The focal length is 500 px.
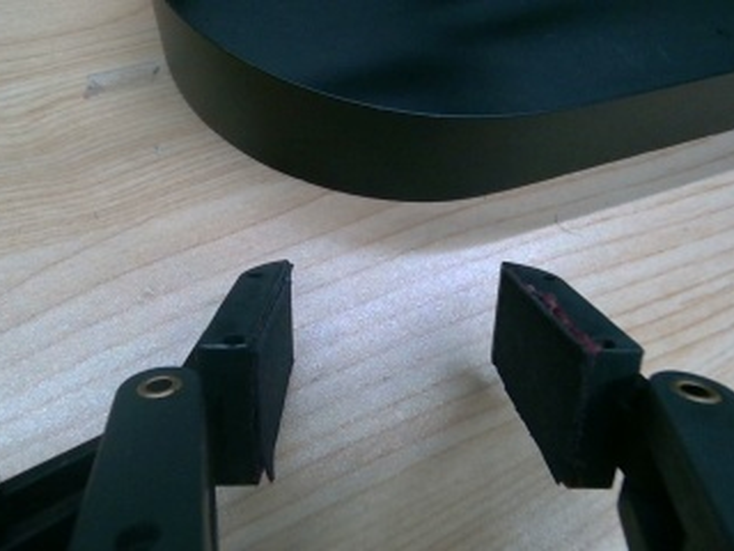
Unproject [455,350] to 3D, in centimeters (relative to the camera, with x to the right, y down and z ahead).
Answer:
(2.0, 1.7, 11.6)

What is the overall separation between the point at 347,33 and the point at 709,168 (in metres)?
0.125

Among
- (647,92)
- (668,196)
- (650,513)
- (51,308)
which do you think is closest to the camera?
(650,513)

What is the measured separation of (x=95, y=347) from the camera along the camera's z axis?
10.4cm

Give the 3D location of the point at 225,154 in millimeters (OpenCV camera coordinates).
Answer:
(-39, -33, 137)

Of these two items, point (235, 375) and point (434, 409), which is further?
point (434, 409)

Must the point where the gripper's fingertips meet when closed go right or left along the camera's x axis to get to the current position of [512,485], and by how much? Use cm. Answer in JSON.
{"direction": "right", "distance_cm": 2.5}

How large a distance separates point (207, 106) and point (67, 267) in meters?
0.056

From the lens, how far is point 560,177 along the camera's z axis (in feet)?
0.491

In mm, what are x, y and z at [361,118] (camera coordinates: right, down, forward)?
(-1, -35, 112)

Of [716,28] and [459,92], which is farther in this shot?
[716,28]

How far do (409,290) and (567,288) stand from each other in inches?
1.71

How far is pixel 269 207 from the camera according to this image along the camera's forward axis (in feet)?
0.425

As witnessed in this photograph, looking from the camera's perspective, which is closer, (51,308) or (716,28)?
(51,308)

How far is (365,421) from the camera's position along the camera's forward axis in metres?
0.104

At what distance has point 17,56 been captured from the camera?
0.477ft

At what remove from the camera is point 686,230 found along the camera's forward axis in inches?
5.73

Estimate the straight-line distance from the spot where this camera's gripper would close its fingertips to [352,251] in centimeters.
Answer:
2.0

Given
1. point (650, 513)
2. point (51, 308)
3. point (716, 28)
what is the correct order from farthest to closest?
point (716, 28) > point (51, 308) > point (650, 513)

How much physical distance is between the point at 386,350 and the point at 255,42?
0.111 meters

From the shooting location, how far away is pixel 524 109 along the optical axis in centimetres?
16.0

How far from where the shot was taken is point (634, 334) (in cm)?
12.5

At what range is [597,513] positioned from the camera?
0.101 meters

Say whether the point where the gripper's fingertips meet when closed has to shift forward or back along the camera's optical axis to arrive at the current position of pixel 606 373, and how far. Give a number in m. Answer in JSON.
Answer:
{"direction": "back", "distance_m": 0.044}

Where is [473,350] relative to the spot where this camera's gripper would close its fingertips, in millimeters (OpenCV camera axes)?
(20, 10, 2)

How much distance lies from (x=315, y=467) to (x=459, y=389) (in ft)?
0.117
